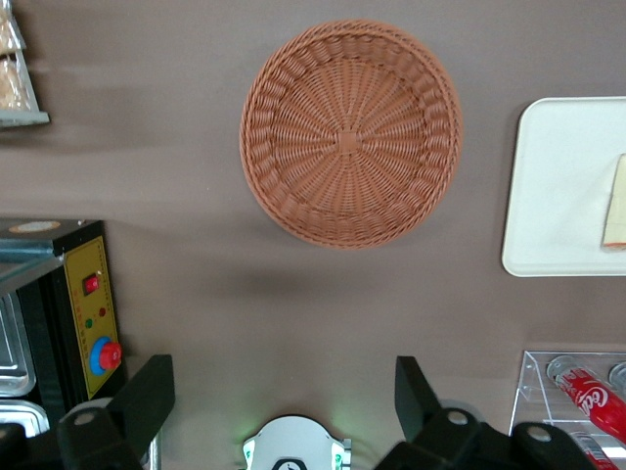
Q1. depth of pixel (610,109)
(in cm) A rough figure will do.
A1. about 53 centimetres

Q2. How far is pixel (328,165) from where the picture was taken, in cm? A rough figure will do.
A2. about 55 centimetres

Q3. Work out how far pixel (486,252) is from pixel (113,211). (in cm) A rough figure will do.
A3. about 59 centimetres

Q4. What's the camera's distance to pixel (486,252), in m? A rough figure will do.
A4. about 0.60 metres

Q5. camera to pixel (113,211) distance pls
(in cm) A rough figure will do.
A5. about 59 centimetres

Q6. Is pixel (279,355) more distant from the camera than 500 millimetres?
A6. yes

